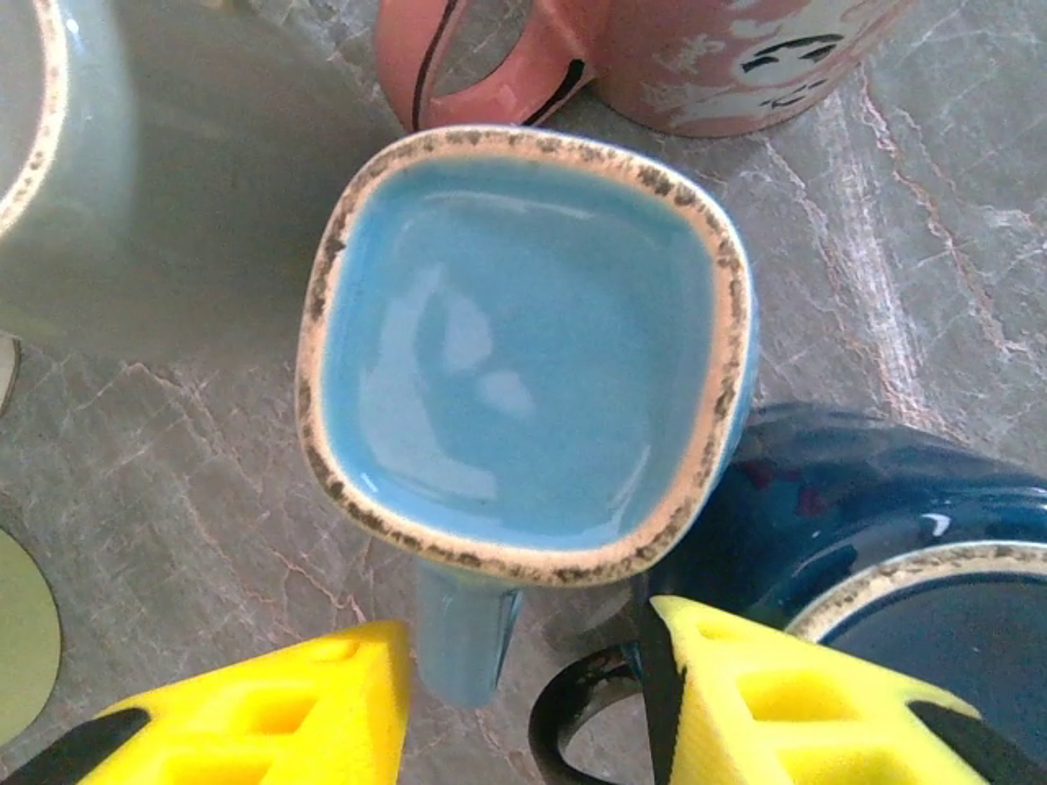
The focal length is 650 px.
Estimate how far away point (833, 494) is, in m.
0.099
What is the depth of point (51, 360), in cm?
19.4
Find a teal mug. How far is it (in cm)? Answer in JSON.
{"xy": [529, 342], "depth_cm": 7.2}
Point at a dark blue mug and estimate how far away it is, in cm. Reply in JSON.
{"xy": [856, 532], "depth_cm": 8.9}
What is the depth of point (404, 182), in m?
0.072
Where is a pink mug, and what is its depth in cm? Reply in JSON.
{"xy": [684, 66], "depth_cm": 12.5}
